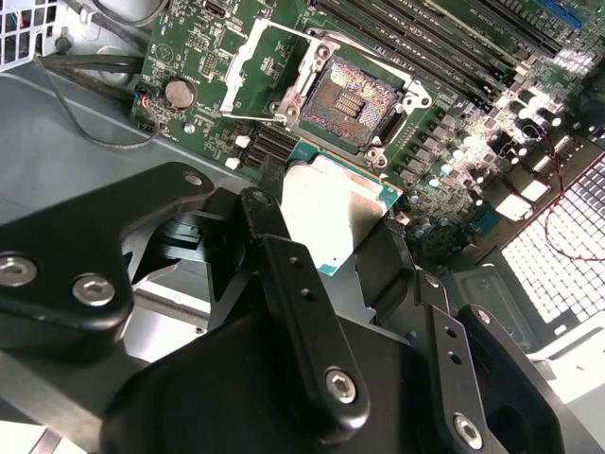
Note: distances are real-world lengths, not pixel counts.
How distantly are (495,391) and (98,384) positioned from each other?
95 millimetres

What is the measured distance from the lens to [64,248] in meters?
0.067

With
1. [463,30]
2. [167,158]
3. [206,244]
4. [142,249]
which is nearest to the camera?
[142,249]

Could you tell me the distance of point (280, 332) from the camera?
0.074 meters

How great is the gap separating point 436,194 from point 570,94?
0.116 metres

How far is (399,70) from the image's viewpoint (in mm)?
258

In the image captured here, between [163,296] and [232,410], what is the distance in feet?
0.448

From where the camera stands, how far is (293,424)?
62mm

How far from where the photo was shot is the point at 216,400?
6.0cm

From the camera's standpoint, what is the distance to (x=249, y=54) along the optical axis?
257 millimetres

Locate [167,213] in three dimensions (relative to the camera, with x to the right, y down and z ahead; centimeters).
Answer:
(-3.3, -0.3, 9.1)

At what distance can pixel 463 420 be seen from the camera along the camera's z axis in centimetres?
7.0

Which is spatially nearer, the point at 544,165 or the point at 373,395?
the point at 373,395

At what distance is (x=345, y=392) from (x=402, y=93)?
0.810 ft

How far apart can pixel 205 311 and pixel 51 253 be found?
0.131 metres

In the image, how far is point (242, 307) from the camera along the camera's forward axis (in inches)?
3.67

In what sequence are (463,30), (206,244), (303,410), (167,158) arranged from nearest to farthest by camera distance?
(303,410), (206,244), (463,30), (167,158)

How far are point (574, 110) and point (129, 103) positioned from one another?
1.104 feet

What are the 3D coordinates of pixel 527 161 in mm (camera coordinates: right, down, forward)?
(176, -50, 288)

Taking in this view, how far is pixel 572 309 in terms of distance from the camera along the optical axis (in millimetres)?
231

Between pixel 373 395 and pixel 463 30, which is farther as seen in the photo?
pixel 463 30

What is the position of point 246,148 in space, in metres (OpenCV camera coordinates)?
(-0.043, -0.059, 0.290)

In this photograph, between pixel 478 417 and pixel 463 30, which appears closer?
pixel 478 417
